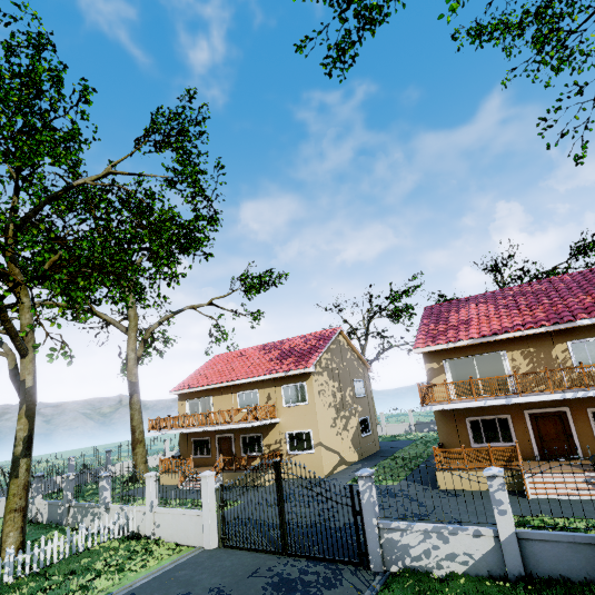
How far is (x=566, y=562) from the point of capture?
738 centimetres

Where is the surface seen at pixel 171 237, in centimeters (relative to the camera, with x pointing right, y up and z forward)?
(-1142, 529, 3283)

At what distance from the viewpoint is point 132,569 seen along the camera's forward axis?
11390mm

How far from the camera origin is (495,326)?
58.5 ft

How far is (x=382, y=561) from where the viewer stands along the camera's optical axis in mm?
9253

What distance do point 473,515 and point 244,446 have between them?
53.4ft

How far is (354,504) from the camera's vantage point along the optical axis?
10100 mm

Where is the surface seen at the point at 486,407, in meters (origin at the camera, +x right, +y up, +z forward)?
(9.42, -5.56, 17.36)

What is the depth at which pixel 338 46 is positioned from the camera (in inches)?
809

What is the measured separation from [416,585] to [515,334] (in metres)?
12.6

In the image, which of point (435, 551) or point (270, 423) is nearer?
point (435, 551)

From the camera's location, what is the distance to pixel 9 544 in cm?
1292

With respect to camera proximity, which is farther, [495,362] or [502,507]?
[495,362]

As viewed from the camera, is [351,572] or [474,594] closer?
[474,594]

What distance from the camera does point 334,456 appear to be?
2273 centimetres

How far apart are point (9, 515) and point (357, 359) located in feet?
76.7

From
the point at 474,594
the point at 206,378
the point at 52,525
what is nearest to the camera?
the point at 474,594

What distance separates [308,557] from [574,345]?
14.7 m

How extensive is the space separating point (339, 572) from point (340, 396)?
16.4m

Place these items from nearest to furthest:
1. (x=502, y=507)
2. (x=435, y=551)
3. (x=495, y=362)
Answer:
(x=502, y=507) < (x=435, y=551) < (x=495, y=362)

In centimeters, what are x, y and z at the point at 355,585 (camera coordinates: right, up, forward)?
(147, -736, 865)

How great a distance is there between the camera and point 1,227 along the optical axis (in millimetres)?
29227

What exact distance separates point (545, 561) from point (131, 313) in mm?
31004
